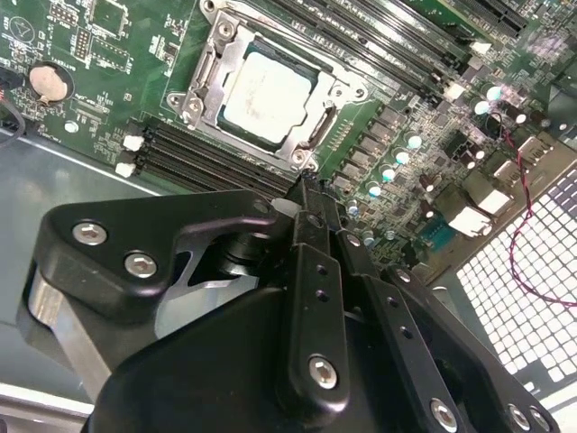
Question: Estimate the distance from the camera to point (76,184). Use cm.
Answer: 21.5 centimeters

Question: What's the spatial distance between point (76,184) and point (539,177)? Use cm.
Answer: 27.7 centimeters

Question: Tell me the distance between the camera and point (407,393). Use cm.
Answer: 6.6 centimeters

Question: Can you measure point (295,176) to point (178,59)? Use cm.
Answer: 10.0 centimeters

